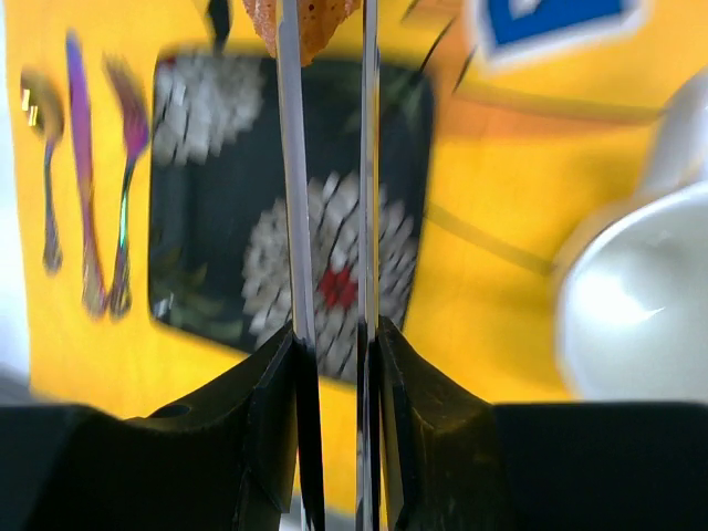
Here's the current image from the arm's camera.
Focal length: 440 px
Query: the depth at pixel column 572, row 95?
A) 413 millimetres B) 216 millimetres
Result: B)
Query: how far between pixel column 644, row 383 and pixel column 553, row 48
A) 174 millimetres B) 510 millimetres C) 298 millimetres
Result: A)
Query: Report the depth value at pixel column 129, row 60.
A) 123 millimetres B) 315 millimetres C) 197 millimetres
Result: B)
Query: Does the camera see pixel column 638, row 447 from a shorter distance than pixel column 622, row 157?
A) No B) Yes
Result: B)
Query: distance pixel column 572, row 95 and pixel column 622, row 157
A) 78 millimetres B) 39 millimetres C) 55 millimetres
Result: B)
